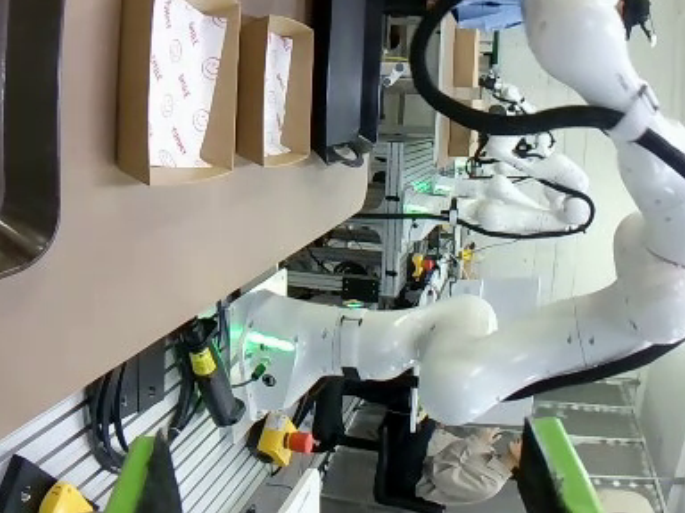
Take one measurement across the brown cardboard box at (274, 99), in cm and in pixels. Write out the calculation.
True size ≈ 15.6 cm
Opposite edges: (272, 166), (278, 17)
Apparent size = √((278 − 272)² + (166 − 17)²) = 149 px
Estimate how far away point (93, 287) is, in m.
0.404
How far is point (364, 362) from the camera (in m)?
0.979
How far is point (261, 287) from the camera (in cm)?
105.2
